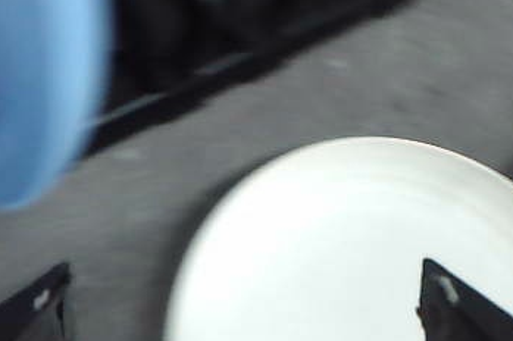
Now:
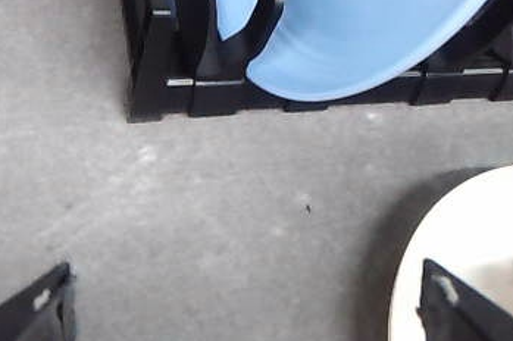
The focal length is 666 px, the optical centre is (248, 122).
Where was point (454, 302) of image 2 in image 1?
on the gripper
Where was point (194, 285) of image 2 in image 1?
out of view
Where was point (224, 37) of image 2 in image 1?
out of view
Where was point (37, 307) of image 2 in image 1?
on the gripper
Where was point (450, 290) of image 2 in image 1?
on the gripper
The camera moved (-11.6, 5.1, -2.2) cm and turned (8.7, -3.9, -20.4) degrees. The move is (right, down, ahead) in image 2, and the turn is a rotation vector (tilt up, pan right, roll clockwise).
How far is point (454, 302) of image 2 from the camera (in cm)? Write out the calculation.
Same point in image 1: it moves with the camera, so can't triangulate
Estimated depth ≈ 10.9 cm
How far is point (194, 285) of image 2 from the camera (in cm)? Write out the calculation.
Same point in image 1: out of view, so can't triangulate
Estimated depth ≈ 28.5 cm
